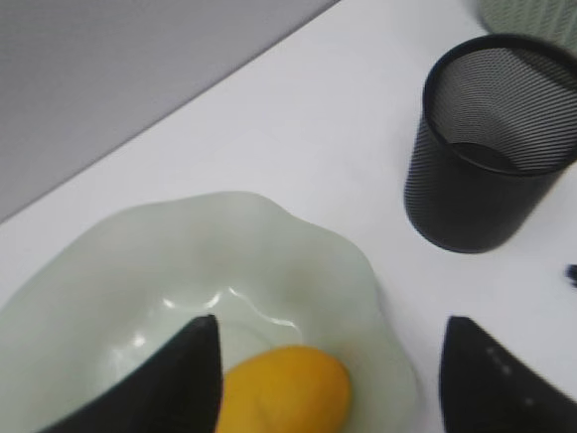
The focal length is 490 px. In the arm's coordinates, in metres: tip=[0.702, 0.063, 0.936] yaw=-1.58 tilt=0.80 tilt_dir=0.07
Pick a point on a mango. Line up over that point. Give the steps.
Mango: at (283, 407)
Spot straight below the gripper: (343, 397)
Offset right in the image ≈ -0.027 m
Offset up in the image ≈ -0.005 m
Image right, in the arm's axes = (cos(yaw), sin(yaw)) = (cos(-1.58), sin(-1.58)) = (-0.009, -1.000)
Image up, in the arm's axes = (-sin(yaw), cos(yaw)) = (1.000, -0.009)
Move = offset right * image right + offset up * image up = -0.027 * (-0.009, -1.000) + (-0.005) * (1.000, -0.009) = (-0.005, 0.027) m
Goal = tip + move = (0.702, 0.063) + (-0.005, 0.027) = (0.697, 0.090) m
Distance to move = sqrt((-0.005)^2 + 0.027^2) = 0.027 m
Lined up already (within 0.02 m)? 0.027 >= 0.02, so no
